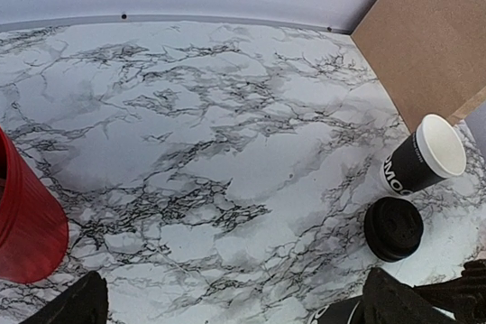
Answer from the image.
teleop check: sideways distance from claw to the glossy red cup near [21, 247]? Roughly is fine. left 6 inches
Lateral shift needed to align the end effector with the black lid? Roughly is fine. right 8 inches
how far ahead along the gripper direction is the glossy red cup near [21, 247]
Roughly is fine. 2 inches
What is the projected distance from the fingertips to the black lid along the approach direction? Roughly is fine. 8 inches
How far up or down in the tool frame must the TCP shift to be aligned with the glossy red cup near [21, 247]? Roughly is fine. down 2 inches
